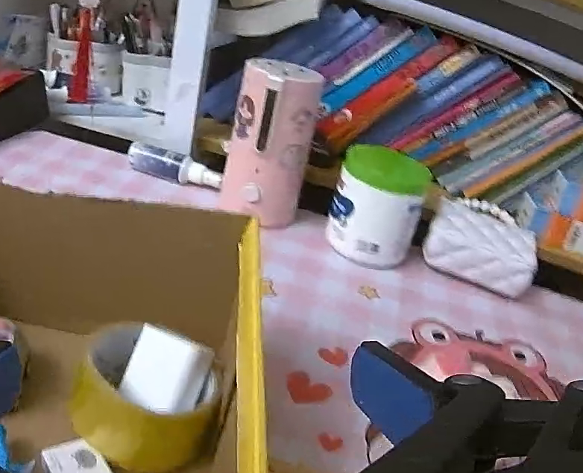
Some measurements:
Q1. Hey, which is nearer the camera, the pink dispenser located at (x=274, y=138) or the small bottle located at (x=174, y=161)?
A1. pink dispenser

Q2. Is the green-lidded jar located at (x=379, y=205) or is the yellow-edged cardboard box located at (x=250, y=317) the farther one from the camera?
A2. green-lidded jar

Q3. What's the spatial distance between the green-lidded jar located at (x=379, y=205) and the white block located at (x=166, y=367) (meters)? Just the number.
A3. 0.297

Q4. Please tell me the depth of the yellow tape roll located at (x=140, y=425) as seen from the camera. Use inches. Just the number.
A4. 10.6

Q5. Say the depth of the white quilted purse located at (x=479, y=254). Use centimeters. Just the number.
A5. 55.6

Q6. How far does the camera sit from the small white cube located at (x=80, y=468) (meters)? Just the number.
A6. 0.262

